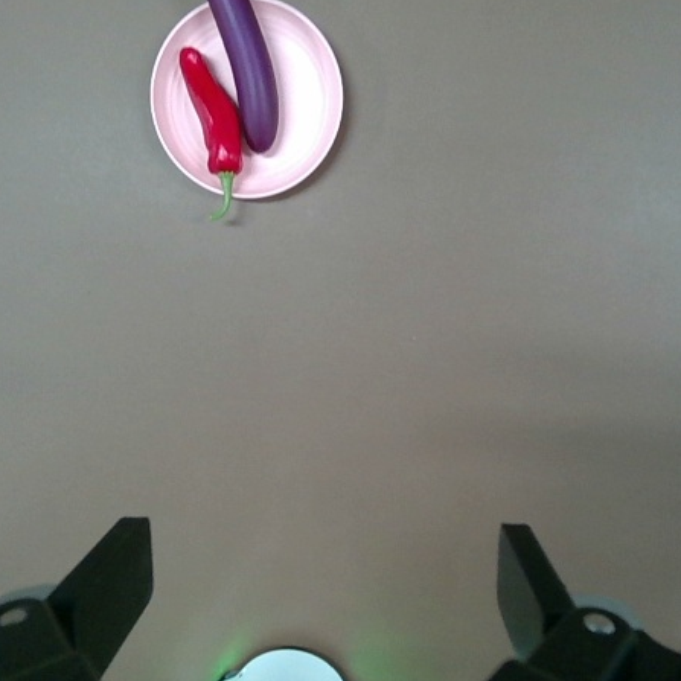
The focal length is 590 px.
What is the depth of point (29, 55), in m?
0.623
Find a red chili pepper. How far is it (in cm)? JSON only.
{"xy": [217, 113], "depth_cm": 58.5}
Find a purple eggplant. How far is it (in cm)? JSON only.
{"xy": [238, 23], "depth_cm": 55.4}
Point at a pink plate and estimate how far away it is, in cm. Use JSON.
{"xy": [305, 64], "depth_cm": 60.4}
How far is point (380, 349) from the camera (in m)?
0.658
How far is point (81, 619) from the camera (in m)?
0.116
